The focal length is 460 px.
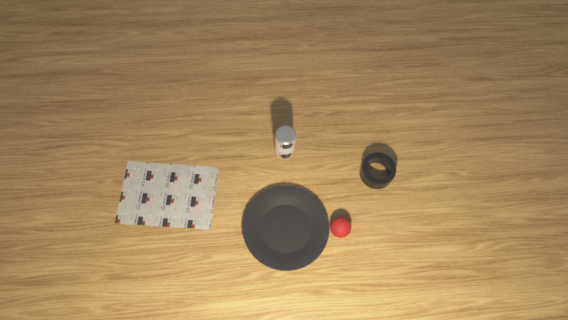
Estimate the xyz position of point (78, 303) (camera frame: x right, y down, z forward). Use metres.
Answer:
(-0.593, 0.414, 1.345)

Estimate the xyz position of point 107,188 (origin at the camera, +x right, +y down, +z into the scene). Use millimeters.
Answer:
(-562, 92, 1485)

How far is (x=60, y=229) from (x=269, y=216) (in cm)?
63.9

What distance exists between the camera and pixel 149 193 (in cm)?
148.4

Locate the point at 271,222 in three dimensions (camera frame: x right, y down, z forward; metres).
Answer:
(-0.039, 0.197, 1.454)

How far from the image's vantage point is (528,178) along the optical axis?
154.9cm

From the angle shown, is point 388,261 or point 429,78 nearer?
point 388,261

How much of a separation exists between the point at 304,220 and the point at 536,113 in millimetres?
931

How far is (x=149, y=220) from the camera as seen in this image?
1.449 meters

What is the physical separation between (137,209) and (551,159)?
1392mm

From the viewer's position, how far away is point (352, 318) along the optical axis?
1.353 meters

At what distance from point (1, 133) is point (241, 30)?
895mm

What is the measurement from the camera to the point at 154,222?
4.744 ft

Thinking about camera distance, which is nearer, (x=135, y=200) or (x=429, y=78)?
(x=135, y=200)

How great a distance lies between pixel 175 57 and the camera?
66.56 inches

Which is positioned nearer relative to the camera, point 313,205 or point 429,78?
point 313,205

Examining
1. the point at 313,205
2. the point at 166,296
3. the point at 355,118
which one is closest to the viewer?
the point at 166,296

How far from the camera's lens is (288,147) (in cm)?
146.3

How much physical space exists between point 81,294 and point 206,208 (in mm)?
432

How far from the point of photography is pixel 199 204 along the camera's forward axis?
1474 mm

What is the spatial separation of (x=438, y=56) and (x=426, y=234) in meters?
0.691

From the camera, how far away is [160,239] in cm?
142.6

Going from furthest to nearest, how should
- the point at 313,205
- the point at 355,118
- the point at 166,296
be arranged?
the point at 355,118 > the point at 313,205 > the point at 166,296
